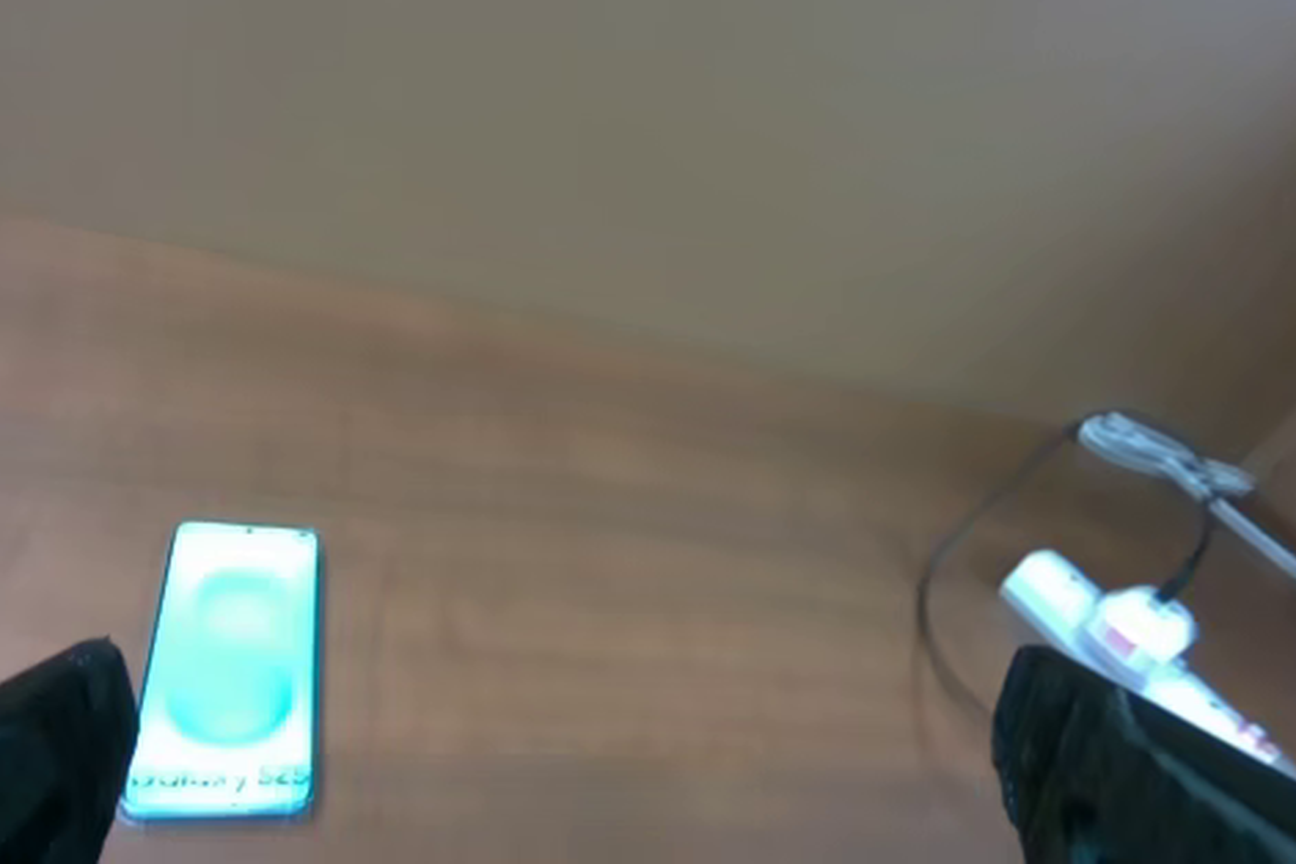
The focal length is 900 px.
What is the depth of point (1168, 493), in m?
0.842
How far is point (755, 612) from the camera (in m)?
0.514
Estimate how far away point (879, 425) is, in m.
0.759
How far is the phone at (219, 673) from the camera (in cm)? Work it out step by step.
Real size ≈ 6.6 cm
Opposite edges: (147, 670), (315, 678)
Size in pixels = √((315 - 147)² + (678 - 670)²) = 168 px
Distance from the camera = focal length × real size / size in pixels = 900 × 6.6 / 168 = 35.4 cm
